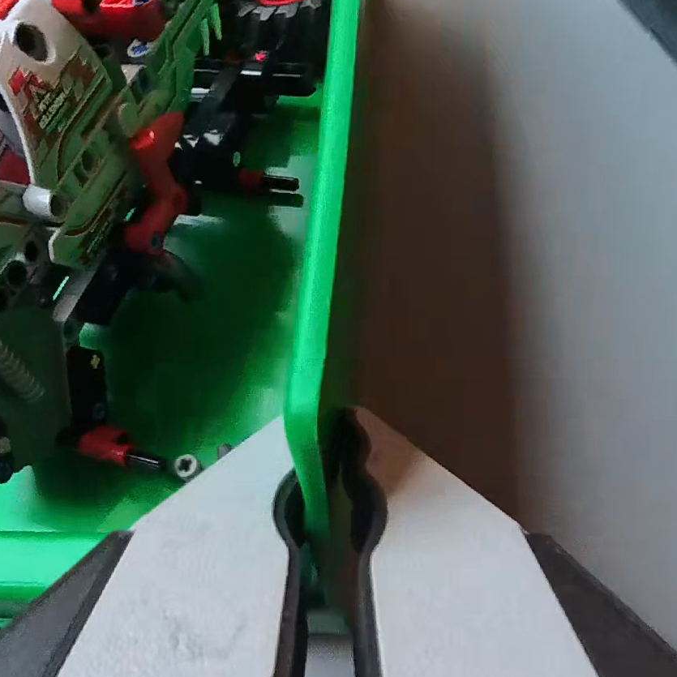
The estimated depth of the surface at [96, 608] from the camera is 77 mm.
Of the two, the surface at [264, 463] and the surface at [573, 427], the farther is the surface at [573, 427].
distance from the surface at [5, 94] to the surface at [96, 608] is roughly 121 mm
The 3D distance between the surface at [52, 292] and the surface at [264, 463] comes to 107 mm.
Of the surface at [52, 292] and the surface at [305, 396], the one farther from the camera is the surface at [52, 292].
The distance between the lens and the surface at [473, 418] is 195 mm.
